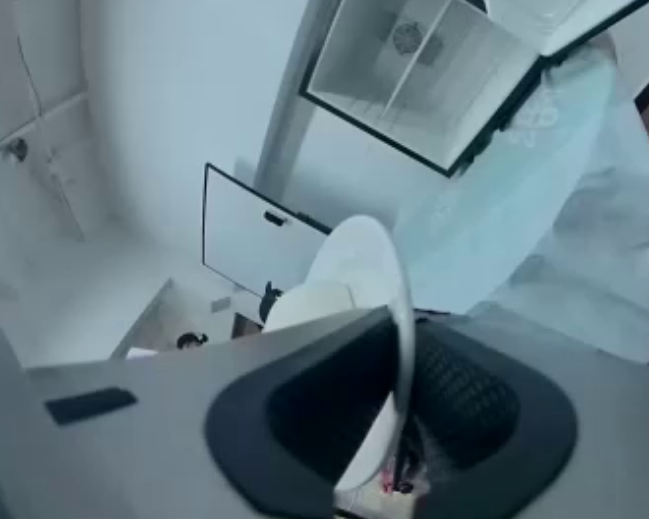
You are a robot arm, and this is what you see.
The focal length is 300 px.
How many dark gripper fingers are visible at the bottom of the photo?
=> There are two dark gripper fingers visible.
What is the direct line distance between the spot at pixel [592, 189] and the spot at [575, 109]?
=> 13.9cm
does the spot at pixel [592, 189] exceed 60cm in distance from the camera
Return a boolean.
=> false
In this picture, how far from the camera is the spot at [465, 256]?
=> 51.4cm
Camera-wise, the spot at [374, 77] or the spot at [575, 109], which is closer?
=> the spot at [575, 109]
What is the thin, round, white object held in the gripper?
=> A white plate
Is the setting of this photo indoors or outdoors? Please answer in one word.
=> Indoors
